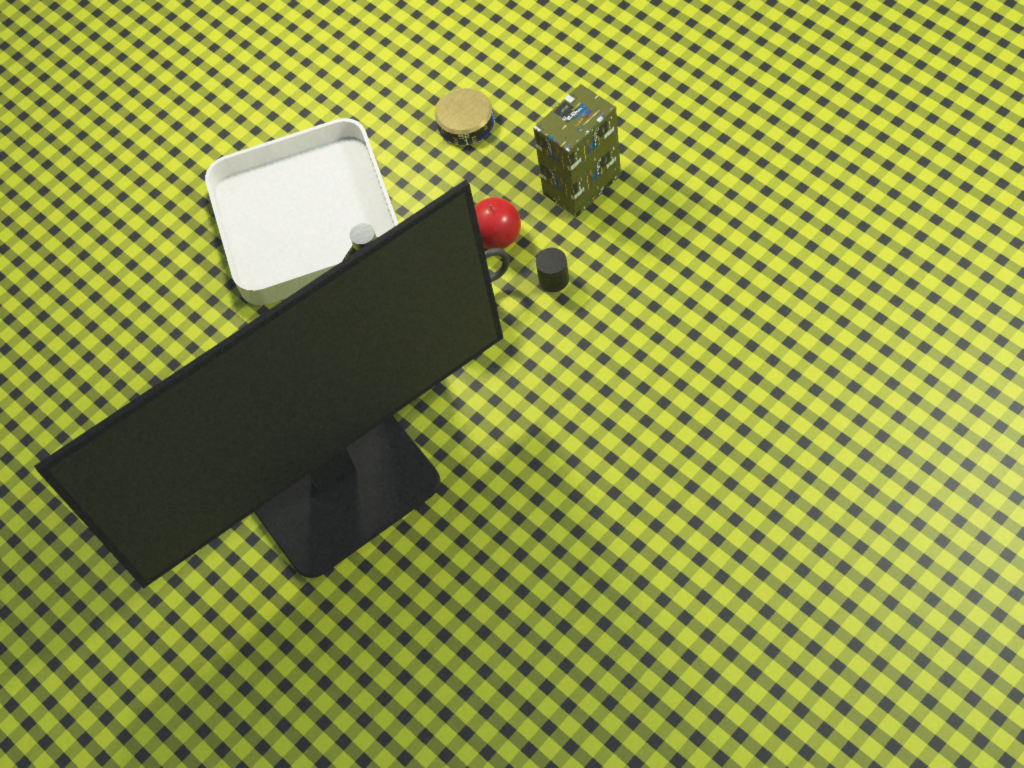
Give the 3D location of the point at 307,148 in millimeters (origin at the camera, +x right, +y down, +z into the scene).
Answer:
(-303, -349, 2208)

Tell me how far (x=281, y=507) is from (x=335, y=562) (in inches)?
4.28

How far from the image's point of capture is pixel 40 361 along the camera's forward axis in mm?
2084

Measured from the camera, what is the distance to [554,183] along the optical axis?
6.799 feet

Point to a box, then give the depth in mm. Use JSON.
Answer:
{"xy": [578, 150], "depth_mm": 1988}

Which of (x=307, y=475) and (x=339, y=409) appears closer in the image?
(x=339, y=409)

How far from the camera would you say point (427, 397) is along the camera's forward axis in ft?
6.533

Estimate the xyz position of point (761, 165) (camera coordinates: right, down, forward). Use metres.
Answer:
(0.353, -0.310, 2.113)

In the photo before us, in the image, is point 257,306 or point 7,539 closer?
point 7,539

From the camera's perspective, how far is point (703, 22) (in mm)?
2248

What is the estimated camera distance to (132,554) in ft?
5.671

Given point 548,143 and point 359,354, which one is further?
point 548,143

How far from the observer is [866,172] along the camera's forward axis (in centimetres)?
208.8

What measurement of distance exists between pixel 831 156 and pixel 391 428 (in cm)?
73.3

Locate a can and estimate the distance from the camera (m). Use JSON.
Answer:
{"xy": [464, 116], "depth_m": 2.166}

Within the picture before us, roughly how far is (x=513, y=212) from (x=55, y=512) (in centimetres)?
73.3

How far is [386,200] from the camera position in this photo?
6.902 feet

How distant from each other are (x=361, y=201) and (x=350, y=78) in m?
0.234

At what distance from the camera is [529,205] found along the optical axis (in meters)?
2.122
